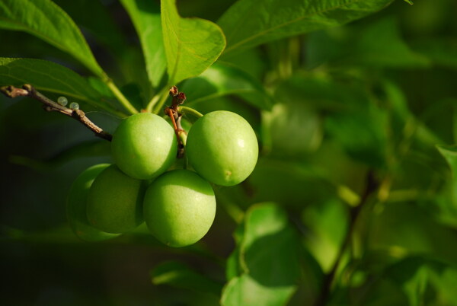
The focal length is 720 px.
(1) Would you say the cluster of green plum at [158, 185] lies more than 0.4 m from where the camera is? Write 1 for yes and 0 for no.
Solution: 0
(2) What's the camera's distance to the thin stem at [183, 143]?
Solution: approximately 0.278 m
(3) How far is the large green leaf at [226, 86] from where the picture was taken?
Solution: approximately 0.320 m
